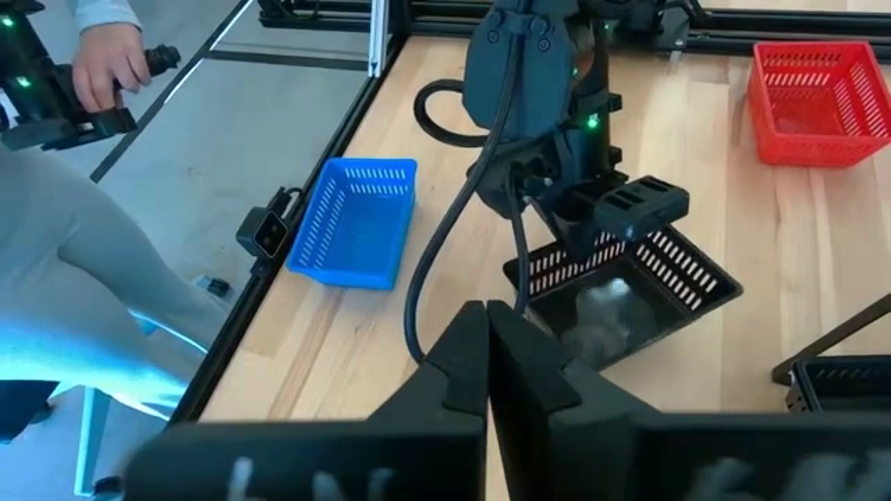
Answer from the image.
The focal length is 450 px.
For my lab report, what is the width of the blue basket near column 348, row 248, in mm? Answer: 117mm
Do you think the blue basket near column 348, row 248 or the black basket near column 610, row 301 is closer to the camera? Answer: the black basket
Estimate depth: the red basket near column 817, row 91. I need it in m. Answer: 0.552m
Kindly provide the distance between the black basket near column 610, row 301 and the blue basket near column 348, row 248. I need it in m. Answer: 0.293m
